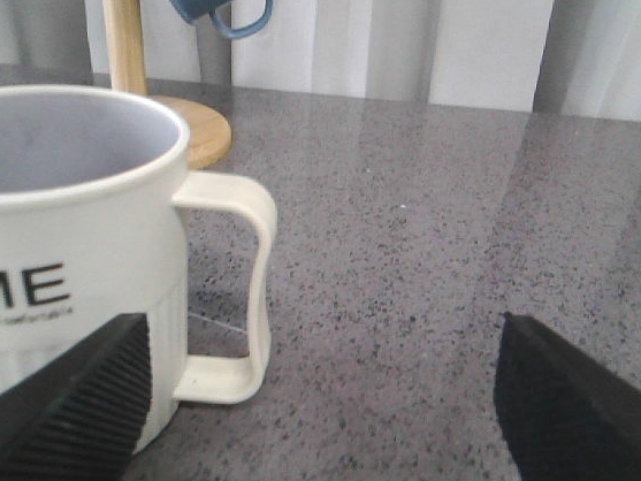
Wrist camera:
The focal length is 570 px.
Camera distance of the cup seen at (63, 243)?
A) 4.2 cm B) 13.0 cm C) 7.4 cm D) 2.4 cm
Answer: B
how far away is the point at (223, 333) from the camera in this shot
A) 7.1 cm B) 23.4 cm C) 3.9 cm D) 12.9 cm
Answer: B
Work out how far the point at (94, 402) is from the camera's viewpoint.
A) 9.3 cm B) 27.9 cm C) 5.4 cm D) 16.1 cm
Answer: A
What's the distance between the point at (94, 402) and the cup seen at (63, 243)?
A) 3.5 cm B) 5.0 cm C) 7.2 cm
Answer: B
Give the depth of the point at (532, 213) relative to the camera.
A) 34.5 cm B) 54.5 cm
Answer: A
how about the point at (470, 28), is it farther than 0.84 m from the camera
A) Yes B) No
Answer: B
